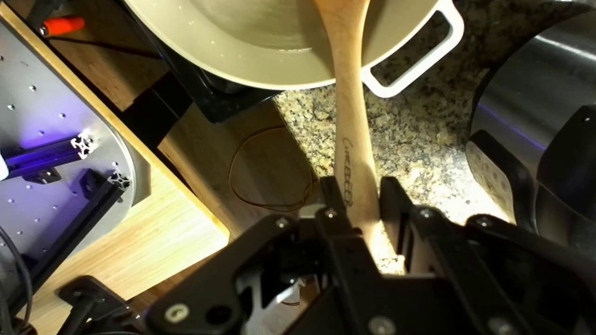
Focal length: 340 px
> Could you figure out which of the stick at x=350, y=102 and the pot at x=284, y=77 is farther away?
pot
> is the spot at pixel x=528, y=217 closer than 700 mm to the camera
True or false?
true
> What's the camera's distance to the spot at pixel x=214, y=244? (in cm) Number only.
52
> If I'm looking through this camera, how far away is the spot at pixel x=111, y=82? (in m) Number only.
1.30
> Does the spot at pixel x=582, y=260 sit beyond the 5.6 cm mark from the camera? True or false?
true
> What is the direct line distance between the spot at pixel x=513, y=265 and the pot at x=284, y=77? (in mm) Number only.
213
